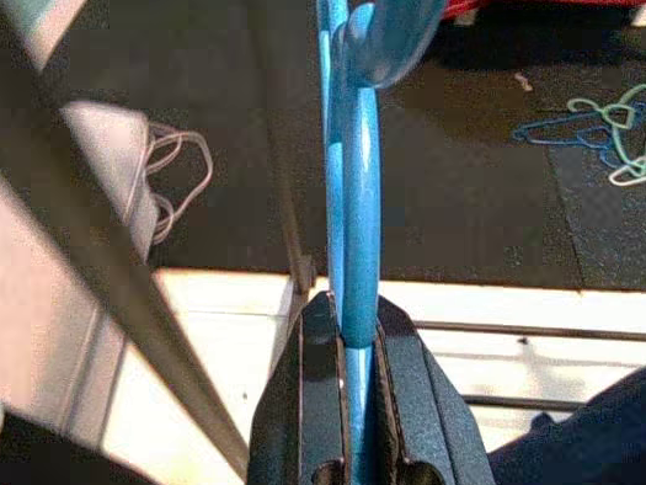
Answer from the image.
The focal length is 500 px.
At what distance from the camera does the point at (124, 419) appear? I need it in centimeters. That's 76 centimeters.
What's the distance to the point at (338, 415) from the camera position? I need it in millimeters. 72 millimeters from the camera.
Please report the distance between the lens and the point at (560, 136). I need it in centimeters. The camera is 110 centimeters from the point at (560, 136).
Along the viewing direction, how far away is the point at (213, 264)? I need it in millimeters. Its depth is about 921 millimeters.
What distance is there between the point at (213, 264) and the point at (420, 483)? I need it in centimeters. 88 centimeters
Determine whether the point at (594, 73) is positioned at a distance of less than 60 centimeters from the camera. No
